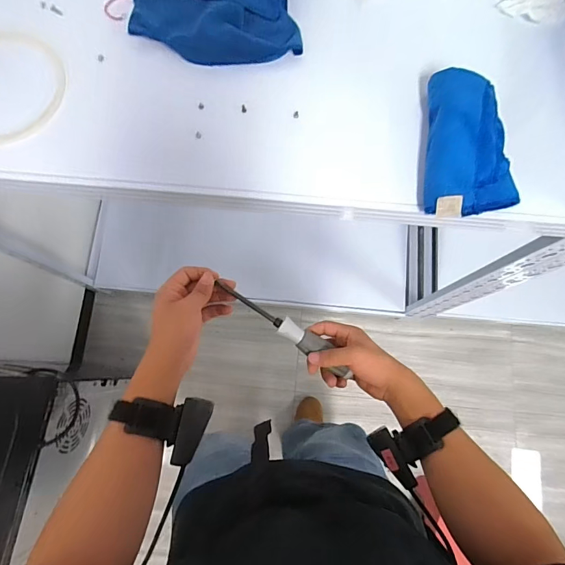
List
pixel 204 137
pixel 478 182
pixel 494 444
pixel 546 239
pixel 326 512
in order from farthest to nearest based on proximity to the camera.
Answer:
pixel 494 444, pixel 546 239, pixel 204 137, pixel 478 182, pixel 326 512

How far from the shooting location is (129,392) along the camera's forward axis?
38.2 cm

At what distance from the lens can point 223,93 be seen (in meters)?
0.55

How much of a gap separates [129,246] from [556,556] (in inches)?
54.12

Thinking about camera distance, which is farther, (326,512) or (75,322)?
(75,322)

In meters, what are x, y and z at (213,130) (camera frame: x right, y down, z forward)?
(-0.100, -0.220, 0.546)

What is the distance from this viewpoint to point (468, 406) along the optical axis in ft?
4.30

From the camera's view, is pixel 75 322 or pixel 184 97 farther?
pixel 75 322

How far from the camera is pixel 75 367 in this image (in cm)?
127.8

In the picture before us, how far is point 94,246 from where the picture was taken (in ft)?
4.32

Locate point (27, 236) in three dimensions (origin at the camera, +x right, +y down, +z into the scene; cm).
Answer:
(-68.2, -12.1, 100.6)

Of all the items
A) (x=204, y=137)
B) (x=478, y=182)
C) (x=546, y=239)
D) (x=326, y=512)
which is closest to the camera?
(x=326, y=512)

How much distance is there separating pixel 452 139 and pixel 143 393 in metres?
0.48

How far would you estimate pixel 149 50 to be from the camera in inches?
22.73

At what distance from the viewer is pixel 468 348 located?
1.37m

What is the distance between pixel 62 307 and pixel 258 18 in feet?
3.32

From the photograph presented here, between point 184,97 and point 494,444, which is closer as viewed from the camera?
point 184,97

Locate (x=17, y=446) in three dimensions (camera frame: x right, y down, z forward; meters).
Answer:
(-0.407, 0.253, 0.568)

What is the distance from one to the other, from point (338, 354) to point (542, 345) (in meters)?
1.33

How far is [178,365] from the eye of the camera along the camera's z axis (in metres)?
0.41

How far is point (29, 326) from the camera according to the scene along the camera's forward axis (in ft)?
3.37

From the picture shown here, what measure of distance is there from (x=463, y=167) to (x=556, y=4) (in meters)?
0.36

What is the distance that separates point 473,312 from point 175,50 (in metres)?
1.39
